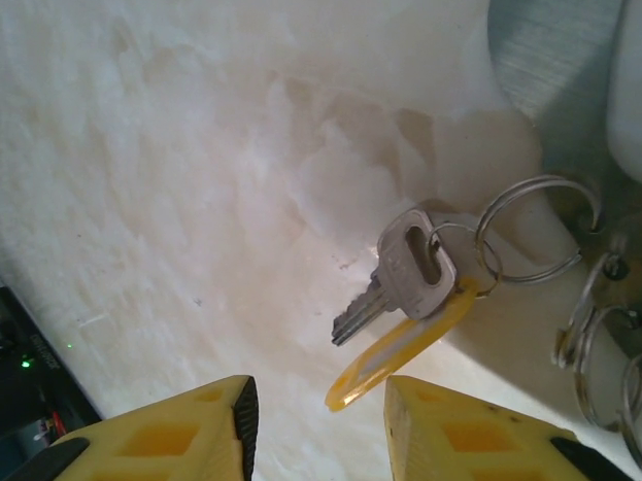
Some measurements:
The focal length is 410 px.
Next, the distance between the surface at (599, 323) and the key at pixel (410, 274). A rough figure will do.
Approx. 4 centimetres
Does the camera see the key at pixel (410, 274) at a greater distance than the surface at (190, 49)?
Nope
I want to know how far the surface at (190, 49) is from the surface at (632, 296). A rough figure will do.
Approx. 14 centimetres
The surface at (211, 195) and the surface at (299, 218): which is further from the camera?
The surface at (211, 195)
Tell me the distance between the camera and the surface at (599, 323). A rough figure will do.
Approx. 8 centimetres
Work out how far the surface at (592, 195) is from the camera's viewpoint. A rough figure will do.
Approx. 8 centimetres
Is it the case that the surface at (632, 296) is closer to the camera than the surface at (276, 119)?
Yep
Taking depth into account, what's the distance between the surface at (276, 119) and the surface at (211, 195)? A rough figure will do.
Approx. 4 centimetres
